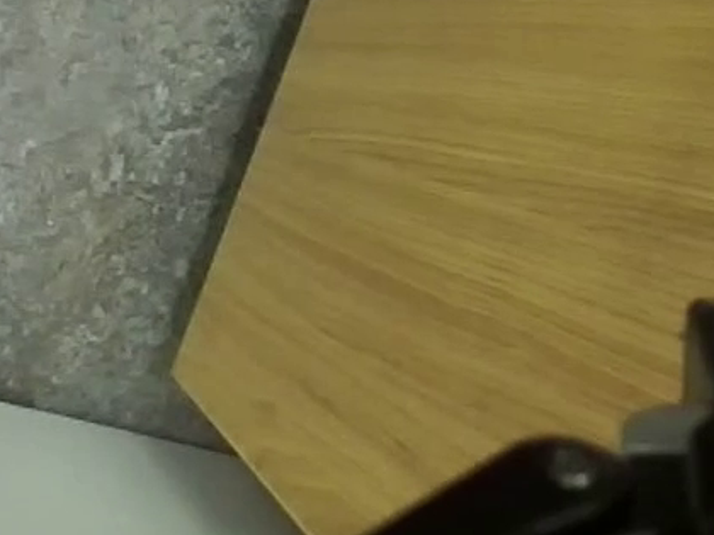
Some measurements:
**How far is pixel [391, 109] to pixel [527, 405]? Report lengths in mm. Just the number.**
260

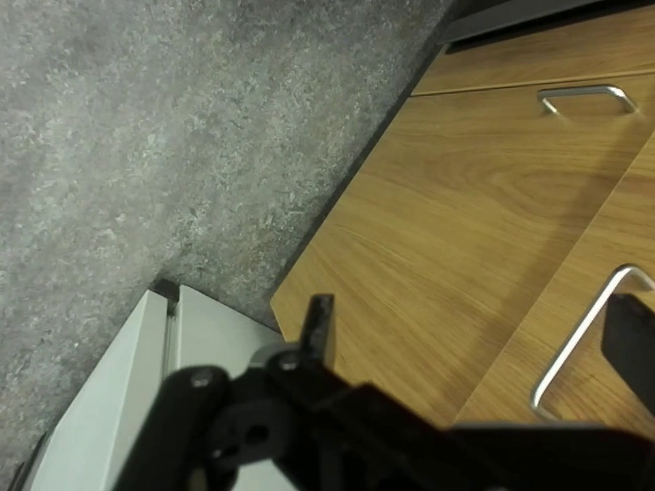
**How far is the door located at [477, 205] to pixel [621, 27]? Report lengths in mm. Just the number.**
224

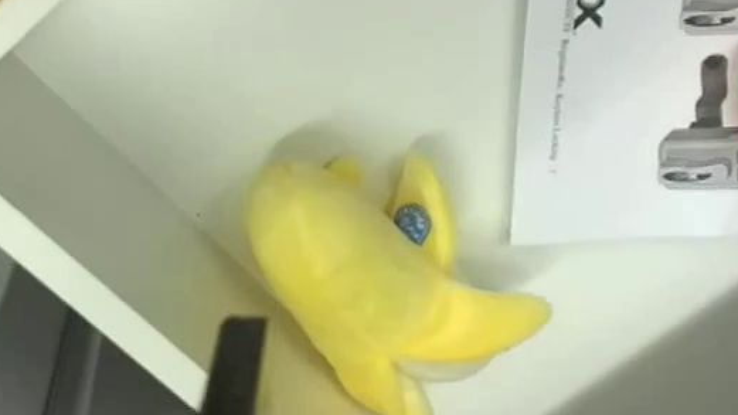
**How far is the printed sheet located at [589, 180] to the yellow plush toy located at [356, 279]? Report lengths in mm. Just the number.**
107

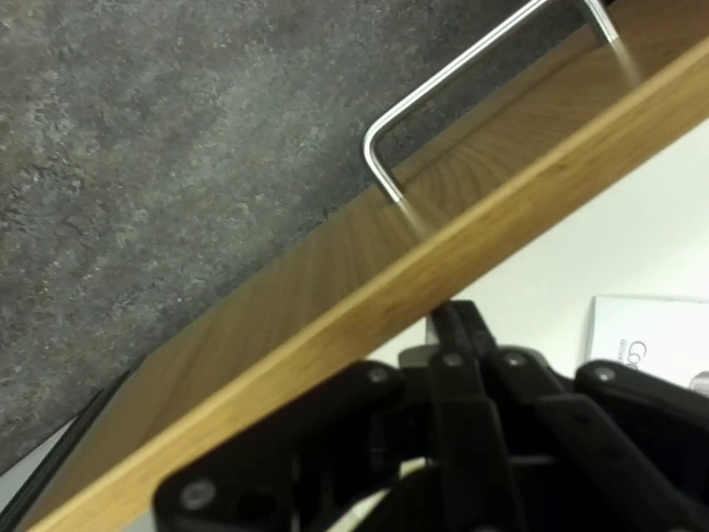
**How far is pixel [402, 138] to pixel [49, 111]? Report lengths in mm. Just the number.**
621

